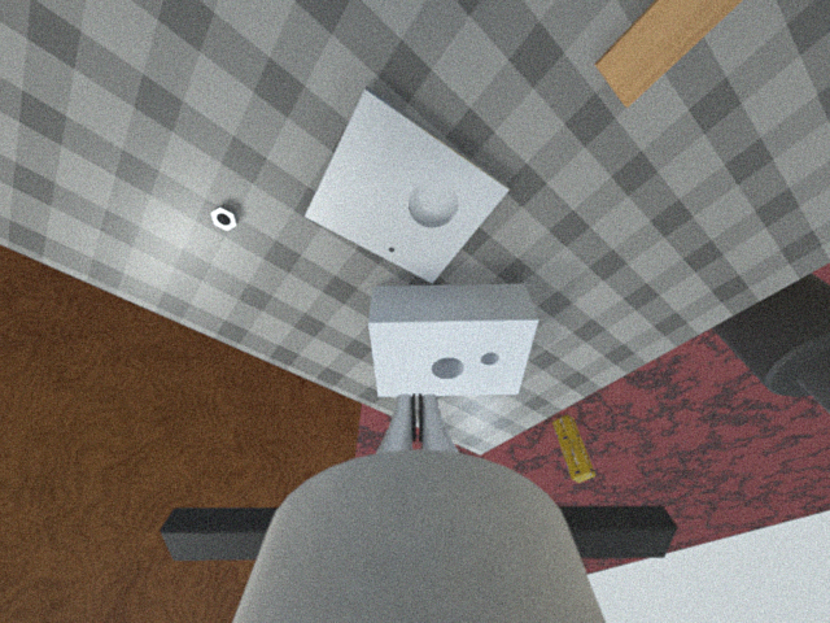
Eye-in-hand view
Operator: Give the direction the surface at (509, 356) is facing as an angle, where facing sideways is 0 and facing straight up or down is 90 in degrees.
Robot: 90 deg
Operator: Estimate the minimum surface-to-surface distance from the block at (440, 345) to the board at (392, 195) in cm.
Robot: 0.8 cm
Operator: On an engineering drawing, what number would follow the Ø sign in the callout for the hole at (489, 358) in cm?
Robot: 1.4 cm
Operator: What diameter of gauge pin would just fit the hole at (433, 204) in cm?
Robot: 3.0 cm
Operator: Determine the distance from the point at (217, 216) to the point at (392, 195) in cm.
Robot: 11.0 cm
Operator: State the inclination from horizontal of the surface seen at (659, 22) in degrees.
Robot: 0 deg
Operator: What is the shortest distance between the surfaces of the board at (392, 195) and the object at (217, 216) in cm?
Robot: 4.4 cm
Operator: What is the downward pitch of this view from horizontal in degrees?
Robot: 49 deg
